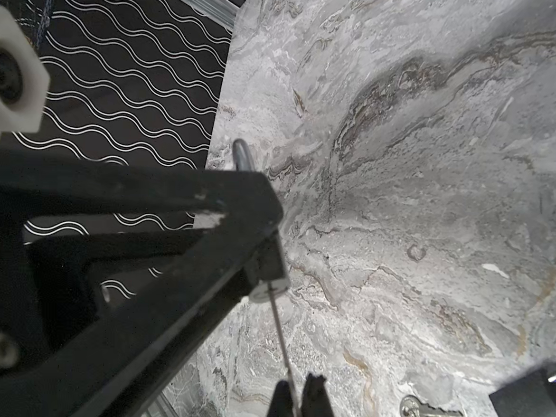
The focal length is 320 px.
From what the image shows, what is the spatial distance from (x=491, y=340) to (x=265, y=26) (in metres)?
0.529

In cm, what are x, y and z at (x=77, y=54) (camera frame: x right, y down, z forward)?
(-34.4, -24.9, 58.5)

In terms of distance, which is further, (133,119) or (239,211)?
(133,119)

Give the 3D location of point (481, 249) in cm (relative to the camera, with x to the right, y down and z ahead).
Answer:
(12.1, 2.3, 18.1)

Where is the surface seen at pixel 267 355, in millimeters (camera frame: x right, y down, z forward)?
(-10, 144, 330)

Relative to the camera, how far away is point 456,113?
215 mm

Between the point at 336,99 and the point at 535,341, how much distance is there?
256 mm

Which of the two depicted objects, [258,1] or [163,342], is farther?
[258,1]

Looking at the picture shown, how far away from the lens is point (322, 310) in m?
0.280

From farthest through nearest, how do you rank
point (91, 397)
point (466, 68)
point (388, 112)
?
point (388, 112)
point (466, 68)
point (91, 397)

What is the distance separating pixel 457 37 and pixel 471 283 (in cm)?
16.7

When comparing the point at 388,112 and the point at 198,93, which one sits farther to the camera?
the point at 198,93

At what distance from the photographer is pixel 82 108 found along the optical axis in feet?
1.913

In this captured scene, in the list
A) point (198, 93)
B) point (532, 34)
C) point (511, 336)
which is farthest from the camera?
point (198, 93)

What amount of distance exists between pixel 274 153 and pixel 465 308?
0.288 metres

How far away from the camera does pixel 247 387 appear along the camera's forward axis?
34.7cm

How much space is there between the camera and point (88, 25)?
0.598m

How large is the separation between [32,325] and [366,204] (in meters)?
0.234

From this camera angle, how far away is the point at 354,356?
23.9 centimetres

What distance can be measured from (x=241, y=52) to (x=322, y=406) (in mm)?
616

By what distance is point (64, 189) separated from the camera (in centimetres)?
7.4

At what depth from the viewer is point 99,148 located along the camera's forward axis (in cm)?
59.2

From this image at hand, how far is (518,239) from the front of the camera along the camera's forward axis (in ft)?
0.546
